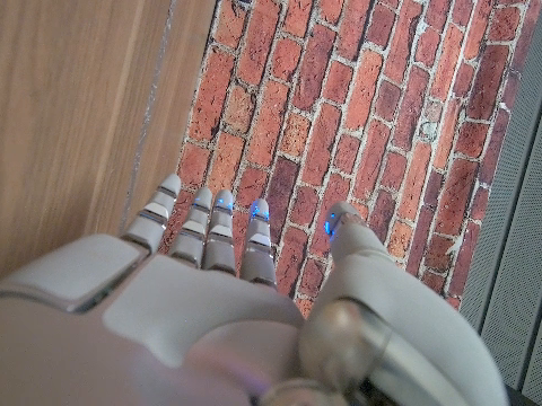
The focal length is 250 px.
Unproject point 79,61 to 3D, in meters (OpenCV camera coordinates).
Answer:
(-0.117, -0.080, 0.145)

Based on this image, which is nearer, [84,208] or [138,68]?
[84,208]

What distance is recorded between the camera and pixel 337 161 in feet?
2.05

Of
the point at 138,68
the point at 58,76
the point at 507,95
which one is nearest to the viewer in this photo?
the point at 58,76

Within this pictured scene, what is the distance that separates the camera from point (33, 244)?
138mm

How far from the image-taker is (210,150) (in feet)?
1.80

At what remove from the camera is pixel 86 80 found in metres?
0.15

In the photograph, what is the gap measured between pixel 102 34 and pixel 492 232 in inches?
66.43

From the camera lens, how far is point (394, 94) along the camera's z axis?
0.66 metres

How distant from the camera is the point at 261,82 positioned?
0.57m

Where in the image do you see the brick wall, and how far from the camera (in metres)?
[333,124], 0.618 metres

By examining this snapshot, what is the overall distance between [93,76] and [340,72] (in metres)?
0.57

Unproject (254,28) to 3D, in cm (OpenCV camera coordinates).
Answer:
(-3.9, -35.4, 56.5)

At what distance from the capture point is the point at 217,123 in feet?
1.81

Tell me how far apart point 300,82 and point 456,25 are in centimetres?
44.6

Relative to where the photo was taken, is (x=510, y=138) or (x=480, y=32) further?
(x=510, y=138)

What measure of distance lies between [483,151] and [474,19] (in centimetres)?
31.6

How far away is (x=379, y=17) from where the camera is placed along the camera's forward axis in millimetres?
642
